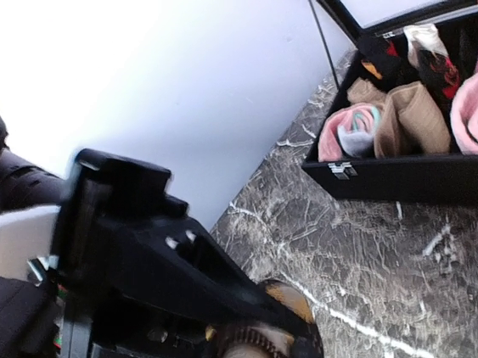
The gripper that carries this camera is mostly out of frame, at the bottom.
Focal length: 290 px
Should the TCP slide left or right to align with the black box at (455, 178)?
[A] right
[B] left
[A] right
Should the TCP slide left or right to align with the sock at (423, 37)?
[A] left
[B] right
[B] right
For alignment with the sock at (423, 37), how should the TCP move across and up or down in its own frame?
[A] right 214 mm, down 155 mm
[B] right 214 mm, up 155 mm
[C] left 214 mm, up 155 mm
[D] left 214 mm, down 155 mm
[B] right 214 mm, up 155 mm
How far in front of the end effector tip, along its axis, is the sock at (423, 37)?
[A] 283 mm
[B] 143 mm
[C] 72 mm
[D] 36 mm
[A] 283 mm
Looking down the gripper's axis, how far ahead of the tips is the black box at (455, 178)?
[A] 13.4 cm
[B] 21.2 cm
[A] 13.4 cm
